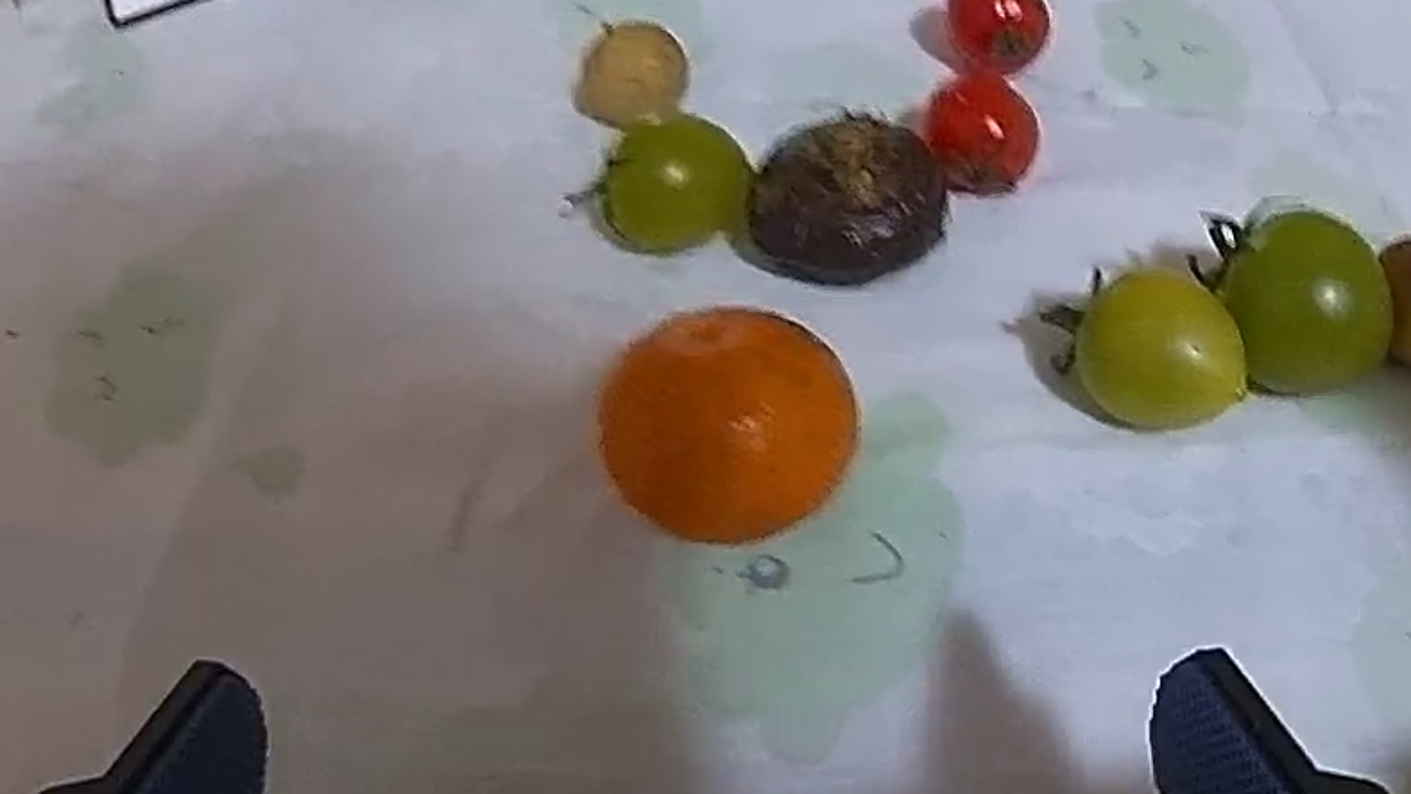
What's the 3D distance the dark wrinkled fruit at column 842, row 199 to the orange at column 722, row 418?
6.8 cm

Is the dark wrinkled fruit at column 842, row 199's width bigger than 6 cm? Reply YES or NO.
NO

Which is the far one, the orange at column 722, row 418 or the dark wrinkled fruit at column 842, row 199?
the dark wrinkled fruit

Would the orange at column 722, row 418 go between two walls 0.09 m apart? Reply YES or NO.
YES

